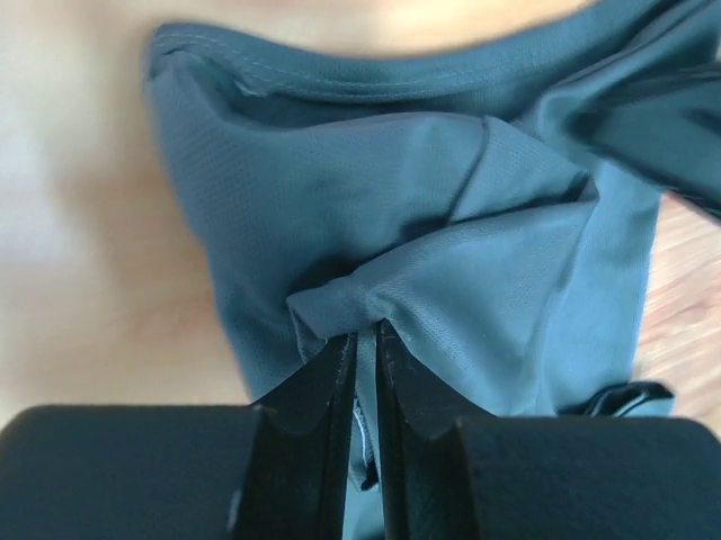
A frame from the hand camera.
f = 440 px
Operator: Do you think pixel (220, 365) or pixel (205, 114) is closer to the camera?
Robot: pixel (205, 114)
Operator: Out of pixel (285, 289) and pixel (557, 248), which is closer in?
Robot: pixel (285, 289)
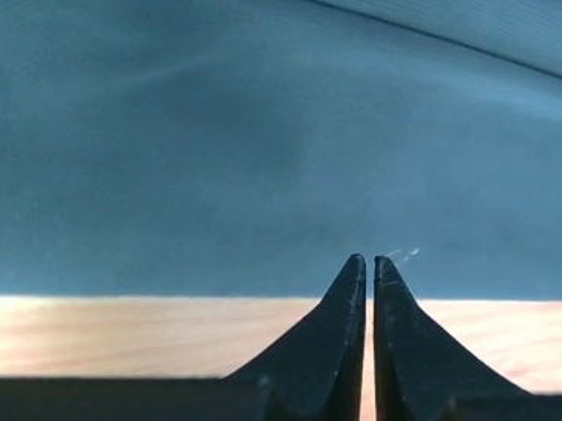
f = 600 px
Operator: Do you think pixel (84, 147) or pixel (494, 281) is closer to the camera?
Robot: pixel (84, 147)
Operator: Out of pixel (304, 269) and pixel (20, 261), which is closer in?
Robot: pixel (20, 261)
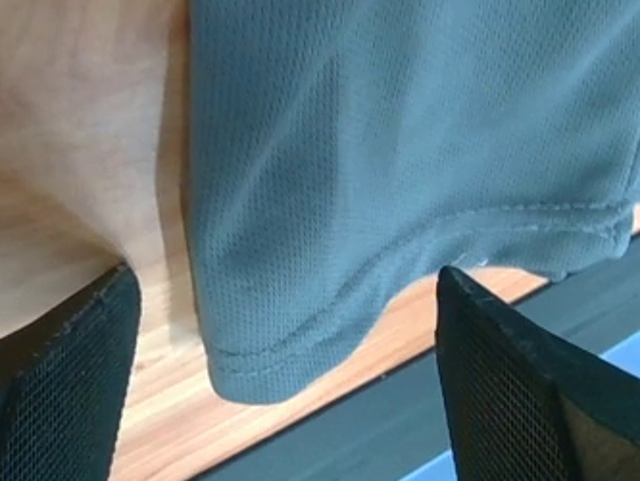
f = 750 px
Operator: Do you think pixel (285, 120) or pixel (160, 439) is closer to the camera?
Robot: pixel (285, 120)
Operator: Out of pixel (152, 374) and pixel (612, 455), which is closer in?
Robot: pixel (612, 455)
